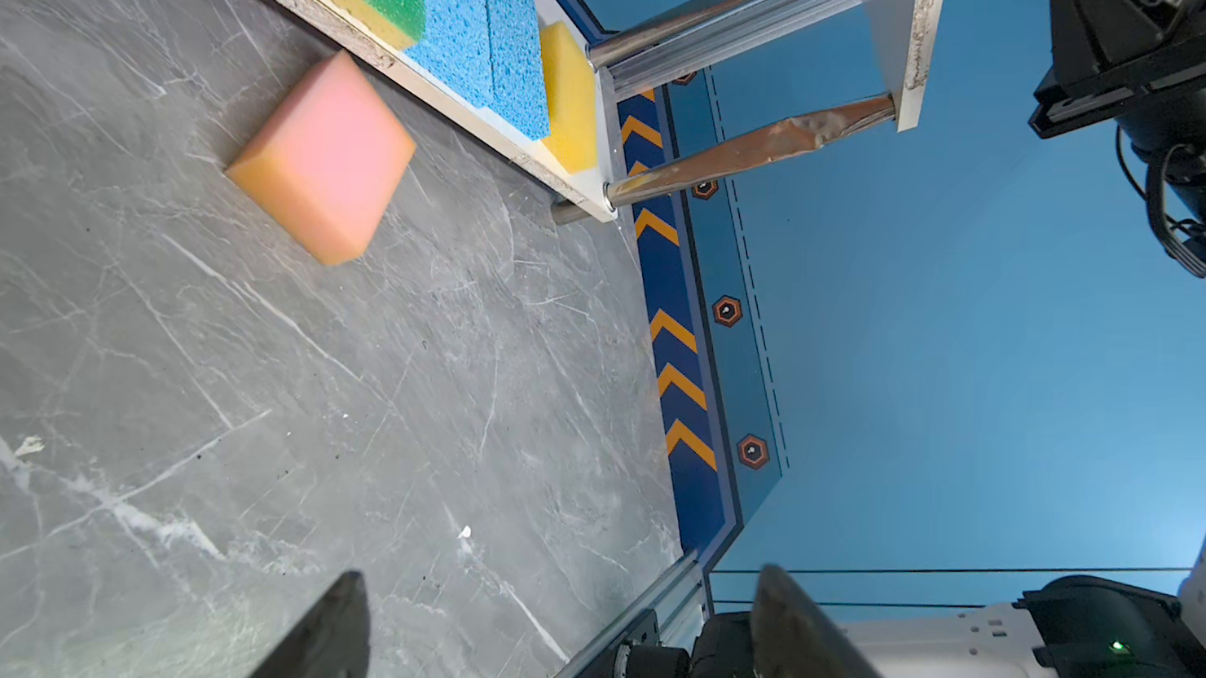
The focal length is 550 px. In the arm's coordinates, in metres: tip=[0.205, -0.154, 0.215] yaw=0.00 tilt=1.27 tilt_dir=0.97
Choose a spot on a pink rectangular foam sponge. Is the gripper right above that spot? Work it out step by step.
Pink rectangular foam sponge: pixel (327, 156)
Spot straight below the gripper: (11, 590)
Error right in the image ≈ 0.059 m
Error up in the image ≈ 0.195 m
Image right, in the arm's axes = (cos(yaw), sin(yaw)) = (cos(0.00), sin(0.00)) = (1.000, 0.000)
Image up, in the arm's axes = (-sin(yaw), cos(yaw)) = (0.000, 1.000)
Move = error right × image right + error up × image up = 0.059 × (1.000, 0.000) + 0.195 × (0.000, 1.000) = (0.059, 0.195) m
Goal = tip + move = (0.205, -0.154) + (0.059, 0.195) = (0.264, 0.041) m
Length of the move = √(0.059² + 0.195²) = 0.204 m
Lined up (within 0.02 m)? 0.204 ≥ 0.02, so no
